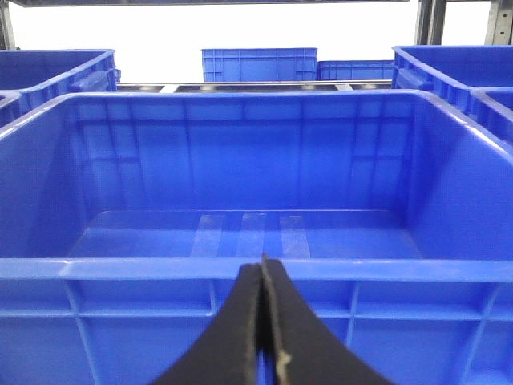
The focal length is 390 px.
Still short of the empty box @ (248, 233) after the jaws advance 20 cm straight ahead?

yes

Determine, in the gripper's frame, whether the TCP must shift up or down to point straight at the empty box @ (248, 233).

down

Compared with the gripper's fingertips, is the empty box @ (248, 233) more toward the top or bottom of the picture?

top

